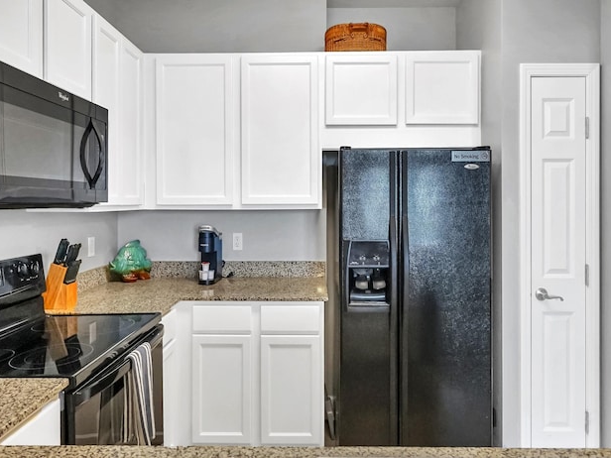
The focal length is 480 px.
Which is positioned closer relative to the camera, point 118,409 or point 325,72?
point 118,409

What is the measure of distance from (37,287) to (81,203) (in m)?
0.44

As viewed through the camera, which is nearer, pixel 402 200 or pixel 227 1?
pixel 402 200

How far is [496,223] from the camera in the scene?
8.19ft

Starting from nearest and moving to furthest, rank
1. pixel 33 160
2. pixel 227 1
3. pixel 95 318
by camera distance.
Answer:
pixel 33 160, pixel 95 318, pixel 227 1

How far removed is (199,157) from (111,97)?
1.91ft

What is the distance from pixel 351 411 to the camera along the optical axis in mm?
2375

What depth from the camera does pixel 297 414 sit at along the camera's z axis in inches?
96.4

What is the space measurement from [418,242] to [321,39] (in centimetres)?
150

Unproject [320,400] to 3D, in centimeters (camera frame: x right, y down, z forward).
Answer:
(8, 86, 244)

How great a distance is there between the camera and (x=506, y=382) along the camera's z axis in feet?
8.00

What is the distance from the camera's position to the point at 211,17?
3.08m

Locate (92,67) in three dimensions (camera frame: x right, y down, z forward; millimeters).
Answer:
(-923, -699, 2096)

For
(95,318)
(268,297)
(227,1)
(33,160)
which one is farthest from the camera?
(227,1)

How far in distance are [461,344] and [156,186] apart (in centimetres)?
184

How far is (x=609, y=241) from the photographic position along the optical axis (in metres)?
2.33

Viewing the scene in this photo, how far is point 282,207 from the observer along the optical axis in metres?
2.74

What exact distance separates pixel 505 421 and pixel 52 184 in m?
2.32

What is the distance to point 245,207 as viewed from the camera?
2.75 m

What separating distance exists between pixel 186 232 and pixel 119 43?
3.88ft

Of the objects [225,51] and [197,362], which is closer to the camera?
[197,362]

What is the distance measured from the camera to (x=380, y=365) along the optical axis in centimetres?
237

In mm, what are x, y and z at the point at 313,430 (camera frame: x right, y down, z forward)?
(42, 1015, 2430)
